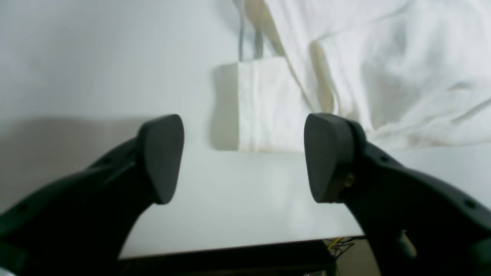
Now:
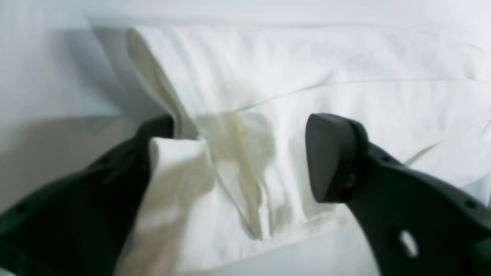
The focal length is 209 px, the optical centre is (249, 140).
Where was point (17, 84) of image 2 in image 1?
[195, 53]
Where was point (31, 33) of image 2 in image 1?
[200, 26]
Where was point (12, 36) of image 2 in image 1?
[192, 29]
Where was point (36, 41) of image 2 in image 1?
[202, 30]
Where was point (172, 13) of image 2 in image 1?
out of view
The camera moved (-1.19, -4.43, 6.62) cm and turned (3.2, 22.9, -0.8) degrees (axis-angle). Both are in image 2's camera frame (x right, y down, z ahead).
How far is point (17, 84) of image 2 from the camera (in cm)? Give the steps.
Same point in image 1: (195, 53)
Lens distortion: too large to triangulate
Estimated depth ≈ 9.4 cm
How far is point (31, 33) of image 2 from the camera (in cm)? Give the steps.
Same point in image 1: (200, 26)
Lens distortion: too large to triangulate
Estimated depth ≈ 9.4 cm
